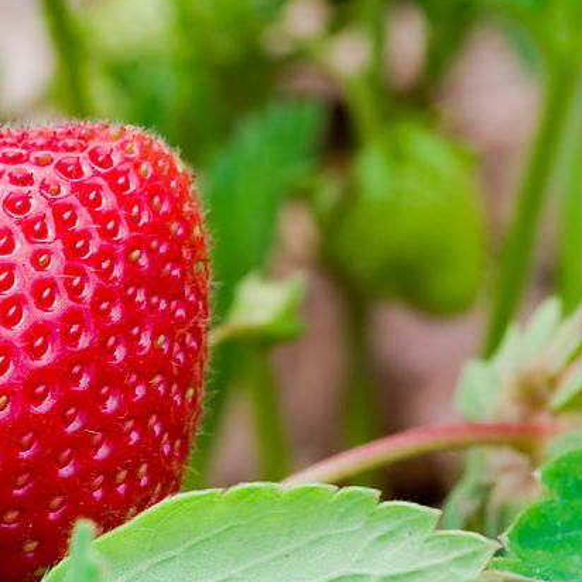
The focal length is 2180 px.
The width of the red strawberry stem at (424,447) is 0.2 cm.
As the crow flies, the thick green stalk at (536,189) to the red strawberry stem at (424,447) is 6.9 cm.
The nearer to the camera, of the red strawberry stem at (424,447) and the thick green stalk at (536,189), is the red strawberry stem.
